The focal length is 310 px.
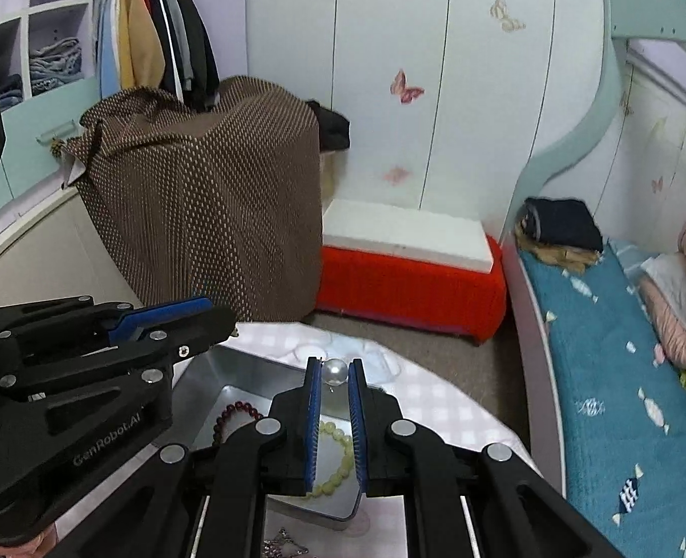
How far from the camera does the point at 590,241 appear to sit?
831 mm

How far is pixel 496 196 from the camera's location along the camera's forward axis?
3.665ft

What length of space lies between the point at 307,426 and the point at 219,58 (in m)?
1.310

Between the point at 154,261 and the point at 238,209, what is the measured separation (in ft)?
1.052

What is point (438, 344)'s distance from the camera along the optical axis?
1.178 m

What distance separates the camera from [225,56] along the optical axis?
0.914 m

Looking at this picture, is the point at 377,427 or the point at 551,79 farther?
the point at 551,79

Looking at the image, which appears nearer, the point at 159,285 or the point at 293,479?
the point at 293,479

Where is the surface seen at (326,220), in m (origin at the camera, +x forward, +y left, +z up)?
(1.134, 0.060, 0.214)

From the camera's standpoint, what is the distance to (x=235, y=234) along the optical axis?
0.576 meters

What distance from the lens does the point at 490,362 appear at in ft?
3.610

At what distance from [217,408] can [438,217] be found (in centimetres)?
112.7

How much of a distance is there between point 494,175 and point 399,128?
16.23 inches

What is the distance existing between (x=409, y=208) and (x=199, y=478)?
127.5cm

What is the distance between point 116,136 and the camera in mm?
535

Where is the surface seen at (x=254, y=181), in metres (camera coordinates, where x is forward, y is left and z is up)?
(0.626, 0.188, 0.209)

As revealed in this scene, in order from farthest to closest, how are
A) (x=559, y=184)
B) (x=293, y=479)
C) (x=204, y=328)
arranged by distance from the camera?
(x=559, y=184) > (x=204, y=328) > (x=293, y=479)

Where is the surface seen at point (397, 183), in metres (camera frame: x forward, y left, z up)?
(1.203, -0.220, 0.383)

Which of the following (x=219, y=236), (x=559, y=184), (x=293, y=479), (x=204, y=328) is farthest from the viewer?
(x=559, y=184)

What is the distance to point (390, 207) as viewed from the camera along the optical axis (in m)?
1.239

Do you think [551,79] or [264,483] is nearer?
[264,483]

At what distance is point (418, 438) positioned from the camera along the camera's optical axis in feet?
0.225

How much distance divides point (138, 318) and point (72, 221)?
779 millimetres
